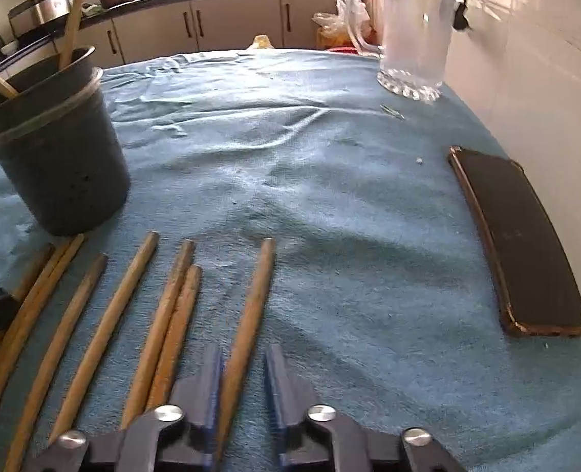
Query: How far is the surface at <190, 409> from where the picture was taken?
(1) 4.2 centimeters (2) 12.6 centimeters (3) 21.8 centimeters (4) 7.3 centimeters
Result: (4) 7.3 centimeters
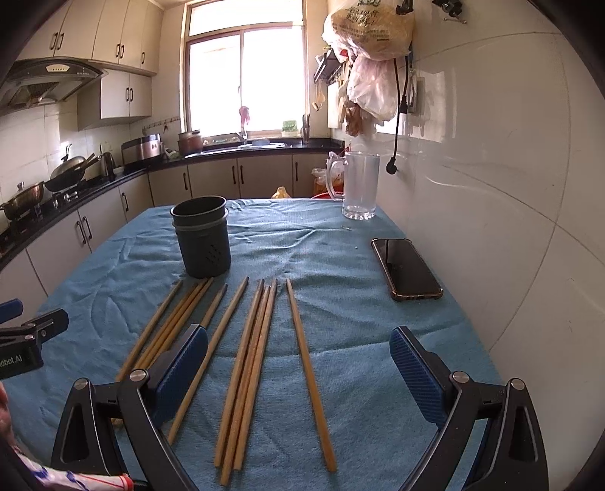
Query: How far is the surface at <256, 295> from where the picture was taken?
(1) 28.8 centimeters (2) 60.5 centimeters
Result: (1) 28.8 centimeters
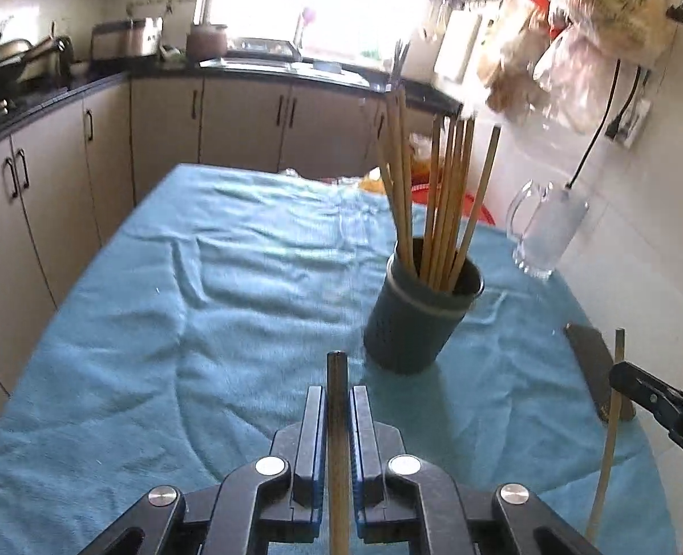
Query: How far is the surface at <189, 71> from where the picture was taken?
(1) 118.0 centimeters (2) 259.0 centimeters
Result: (1) 118.0 centimeters
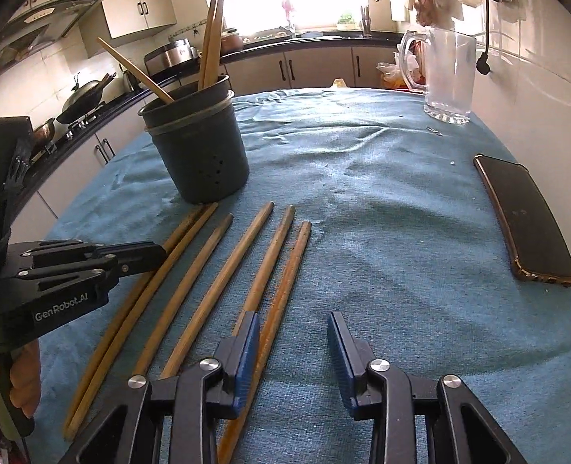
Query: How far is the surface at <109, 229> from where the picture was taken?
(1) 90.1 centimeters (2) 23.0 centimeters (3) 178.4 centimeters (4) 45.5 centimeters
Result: (2) 23.0 centimeters
